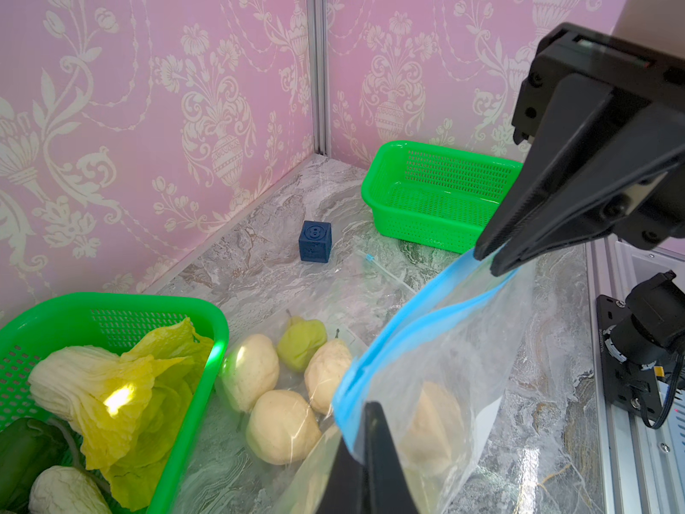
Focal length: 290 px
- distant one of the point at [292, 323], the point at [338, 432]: the point at [292, 323]
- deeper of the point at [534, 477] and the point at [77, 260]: the point at [77, 260]
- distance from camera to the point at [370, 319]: 49.0 cm
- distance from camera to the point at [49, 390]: 35.1 cm
